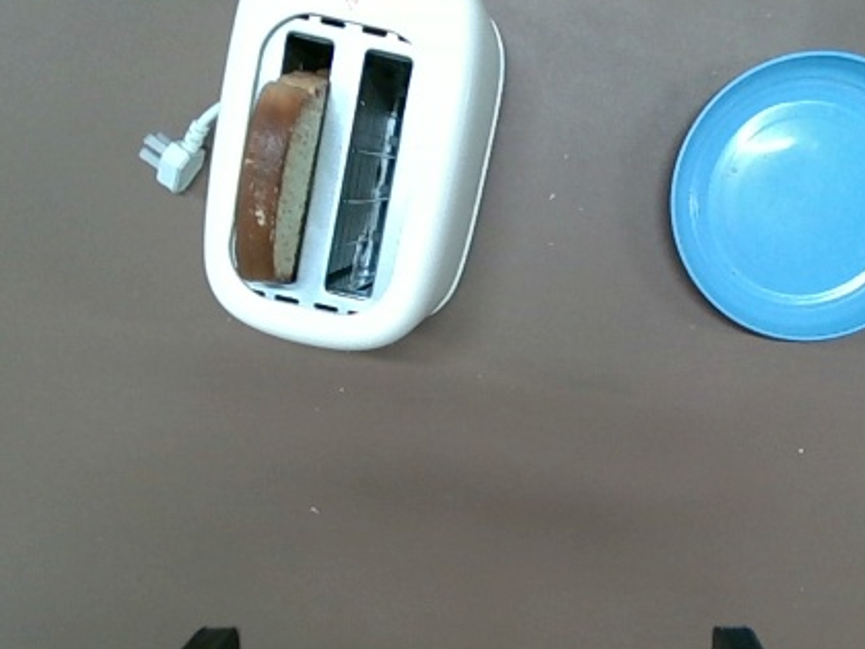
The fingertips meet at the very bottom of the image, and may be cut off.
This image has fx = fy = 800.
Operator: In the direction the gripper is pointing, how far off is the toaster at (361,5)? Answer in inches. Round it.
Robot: about 10 in
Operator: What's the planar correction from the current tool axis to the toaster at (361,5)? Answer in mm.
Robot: left by 75 mm; up by 210 mm
